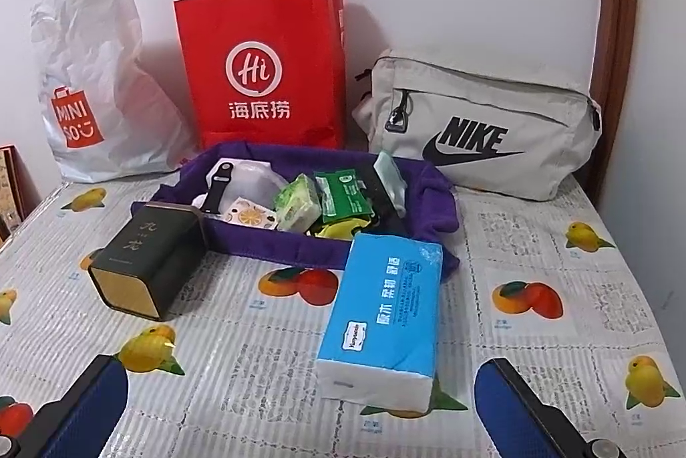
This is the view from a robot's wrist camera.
**Question:** Based on the photo, is the blue tissue pack narrow enough to grip with fingers that open to 15 centimetres?
**Answer:** yes

**Question:** The blue tissue pack is the goal; which way does the purple fabric tray at pixel x=434, y=202 move relative to the camera: farther or closer?
**Answer:** closer

**Question:** In camera-relative terms, what left/right, up/down and forward/back movement carries the dark tea tin at pixel x=146, y=258 to the position of the purple fabric tray at pixel x=434, y=202? I need it in cm. Use signs: + is left and down and forward.
**Answer:** [-31.1, -6.4, +9.6]

**Question:** Which side of the dark tea tin at pixel x=146, y=258 is the blue tissue pack on in the image, left or right?
**Answer:** right

**Question:** In the image, should the blue tissue pack move up or down to reach the purple fabric tray at pixel x=434, y=202?
**Answer:** up

